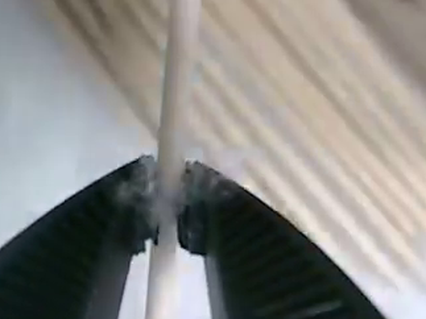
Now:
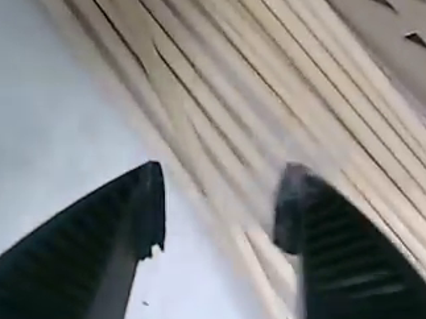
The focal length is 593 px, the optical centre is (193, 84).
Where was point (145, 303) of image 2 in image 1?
hidden
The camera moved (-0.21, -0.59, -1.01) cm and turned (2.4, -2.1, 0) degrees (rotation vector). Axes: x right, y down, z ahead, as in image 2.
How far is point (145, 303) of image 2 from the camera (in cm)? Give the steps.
Same point in image 1: hidden, so can't triangulate
Depth by eye ≈ 18.8 cm
